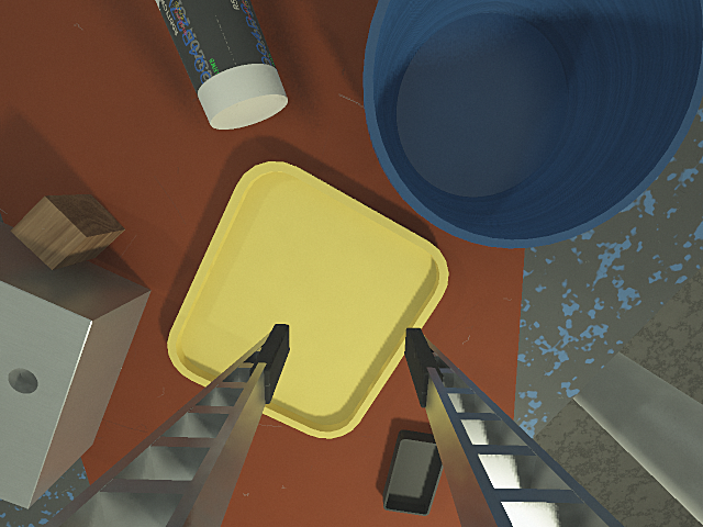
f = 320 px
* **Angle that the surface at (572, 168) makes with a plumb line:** 23°
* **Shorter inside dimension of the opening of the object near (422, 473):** 1.4 inches
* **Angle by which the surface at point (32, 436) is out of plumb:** 90°
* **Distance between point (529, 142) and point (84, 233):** 10.7 inches
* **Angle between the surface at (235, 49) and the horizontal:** 25°
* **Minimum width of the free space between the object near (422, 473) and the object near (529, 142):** 6.6 inches
